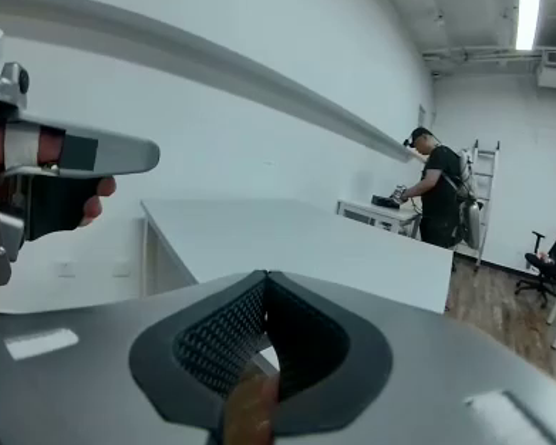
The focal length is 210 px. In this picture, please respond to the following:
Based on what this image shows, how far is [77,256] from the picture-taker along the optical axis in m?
0.737

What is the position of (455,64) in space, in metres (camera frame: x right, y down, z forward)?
(2.802, -2.235, 2.190)

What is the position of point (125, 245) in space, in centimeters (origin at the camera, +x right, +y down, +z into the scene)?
(-67.3, 12.8, 86.3)

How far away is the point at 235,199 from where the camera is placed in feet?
3.750

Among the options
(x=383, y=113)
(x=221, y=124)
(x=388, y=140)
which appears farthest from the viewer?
(x=388, y=140)

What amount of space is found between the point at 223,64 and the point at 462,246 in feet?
12.082

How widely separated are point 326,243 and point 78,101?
1064mm

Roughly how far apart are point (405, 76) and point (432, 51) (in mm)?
1010

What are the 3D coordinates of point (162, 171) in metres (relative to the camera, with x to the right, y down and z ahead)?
(-0.510, -0.209, 0.863)

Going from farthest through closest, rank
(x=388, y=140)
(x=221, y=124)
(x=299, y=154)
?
(x=388, y=140) → (x=299, y=154) → (x=221, y=124)

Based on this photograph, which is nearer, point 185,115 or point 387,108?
point 185,115

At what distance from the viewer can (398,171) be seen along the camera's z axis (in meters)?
2.674

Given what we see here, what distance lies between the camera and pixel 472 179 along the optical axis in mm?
1404

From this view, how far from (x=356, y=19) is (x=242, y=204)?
5.498 ft

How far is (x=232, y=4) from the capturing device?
64.5 centimetres

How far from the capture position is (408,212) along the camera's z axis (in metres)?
1.765

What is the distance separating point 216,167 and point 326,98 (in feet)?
2.669

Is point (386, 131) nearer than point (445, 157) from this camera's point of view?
No

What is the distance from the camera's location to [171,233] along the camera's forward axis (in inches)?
22.46

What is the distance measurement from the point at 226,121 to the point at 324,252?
2.558 feet

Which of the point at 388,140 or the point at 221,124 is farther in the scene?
the point at 388,140

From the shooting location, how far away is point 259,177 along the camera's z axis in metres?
1.217

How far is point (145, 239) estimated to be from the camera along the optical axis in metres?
0.795
